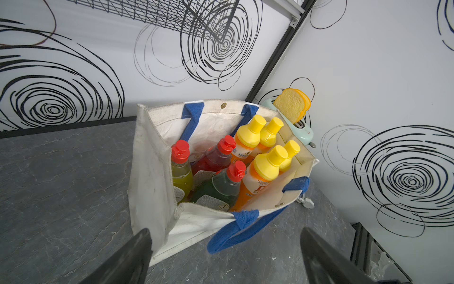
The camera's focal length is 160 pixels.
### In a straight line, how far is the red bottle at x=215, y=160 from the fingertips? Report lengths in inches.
About 8.5 inches

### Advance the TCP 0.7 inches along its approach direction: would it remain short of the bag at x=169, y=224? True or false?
True

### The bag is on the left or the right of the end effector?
Left

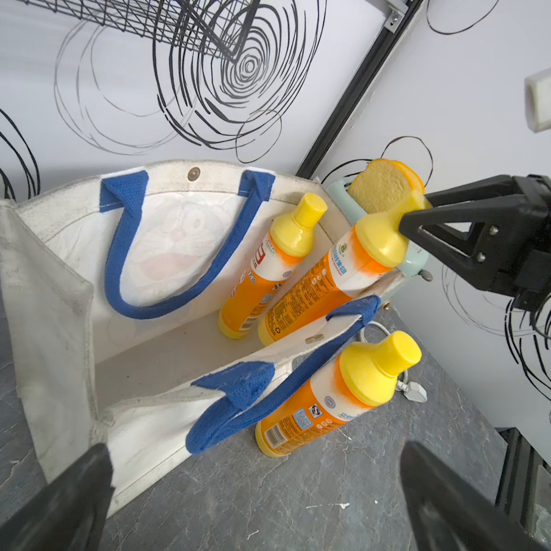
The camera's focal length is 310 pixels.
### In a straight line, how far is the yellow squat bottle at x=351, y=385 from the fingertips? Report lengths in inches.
About 7.6 inches

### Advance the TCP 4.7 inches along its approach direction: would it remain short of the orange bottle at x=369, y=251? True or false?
True

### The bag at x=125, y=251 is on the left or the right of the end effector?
Left

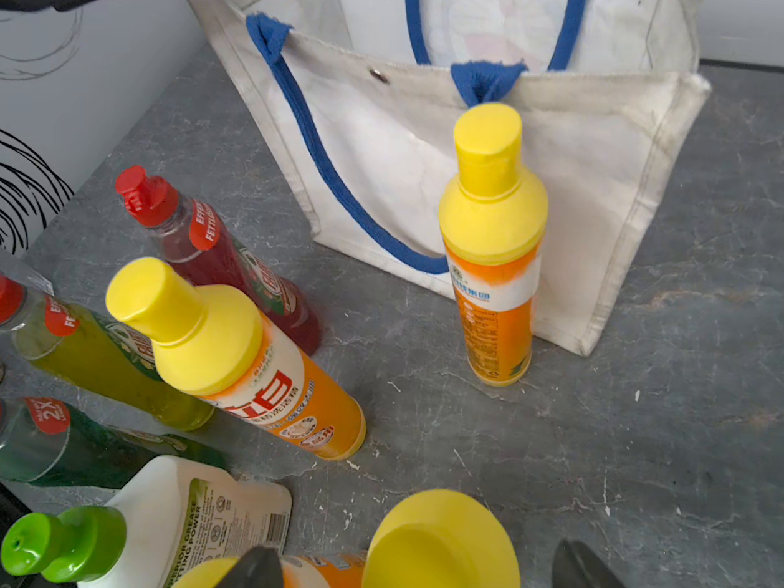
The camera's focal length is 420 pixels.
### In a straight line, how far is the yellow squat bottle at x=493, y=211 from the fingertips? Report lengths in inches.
About 5.4 inches

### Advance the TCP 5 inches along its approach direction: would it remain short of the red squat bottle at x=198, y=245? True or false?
True

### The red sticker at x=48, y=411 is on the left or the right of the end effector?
Left

